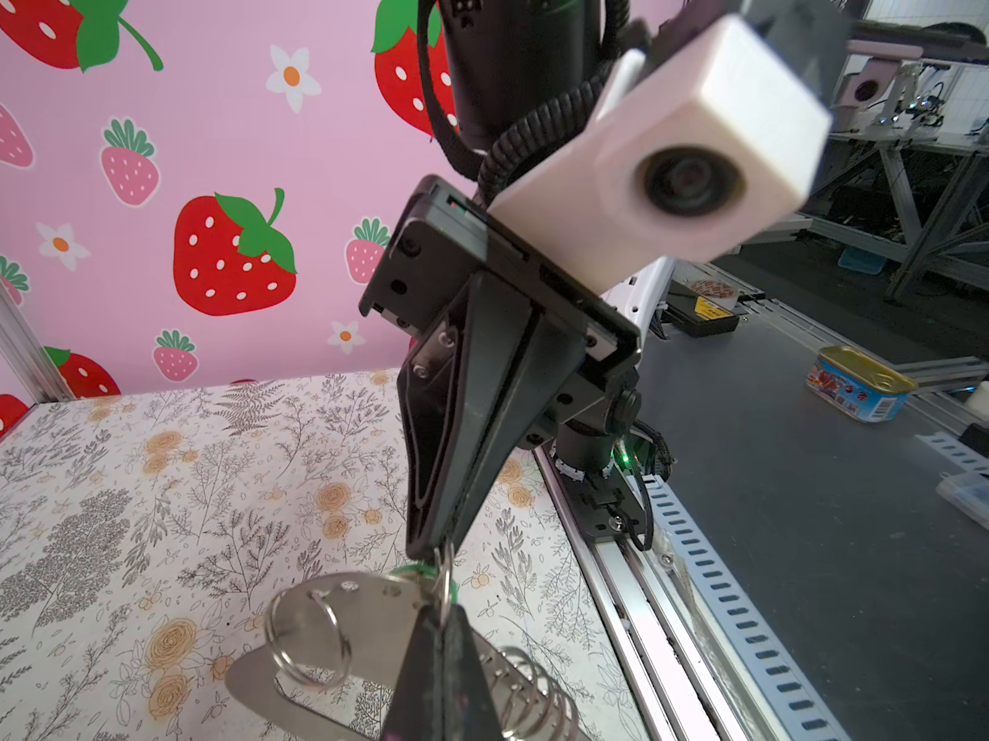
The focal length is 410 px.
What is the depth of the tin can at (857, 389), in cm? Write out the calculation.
True span ≈ 7.4 cm
Edge pixels: (845, 412), (874, 359)
Span in the image = √((874 − 845)² + (412 − 359)²) = 60 px
Depth = focal length × true span ÷ span in the image = 410 × 7.4 ÷ 60 = 50.6 cm
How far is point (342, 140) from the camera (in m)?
0.544
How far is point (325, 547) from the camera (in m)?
0.422
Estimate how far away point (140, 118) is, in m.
0.509
